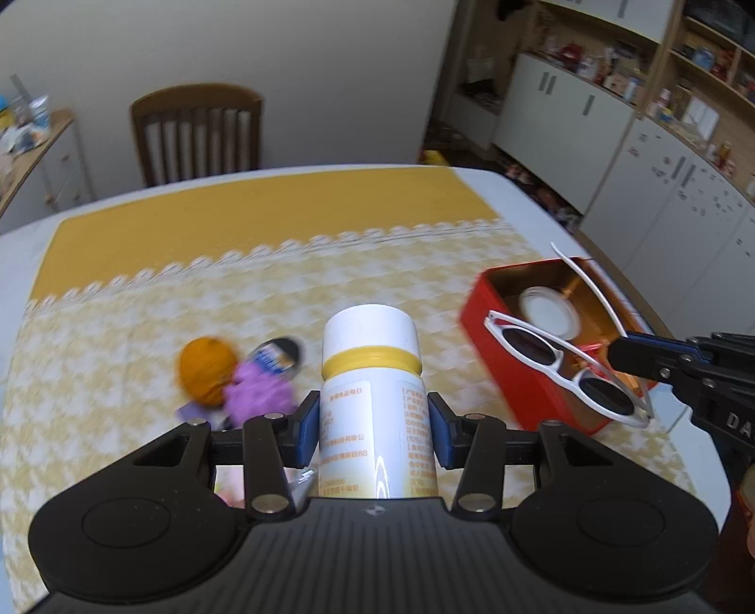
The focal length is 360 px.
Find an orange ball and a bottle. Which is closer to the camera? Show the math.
Orange ball: pixel (208, 361), depth: about 23.3 cm
Bottle: pixel (376, 440), depth: about 10.9 cm
Comparison: 10.9 < 23.3
Closer: bottle
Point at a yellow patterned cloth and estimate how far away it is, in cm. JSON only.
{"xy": [93, 388], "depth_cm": 24.1}
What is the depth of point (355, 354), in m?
0.13
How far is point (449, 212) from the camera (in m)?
0.50
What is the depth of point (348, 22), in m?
0.84
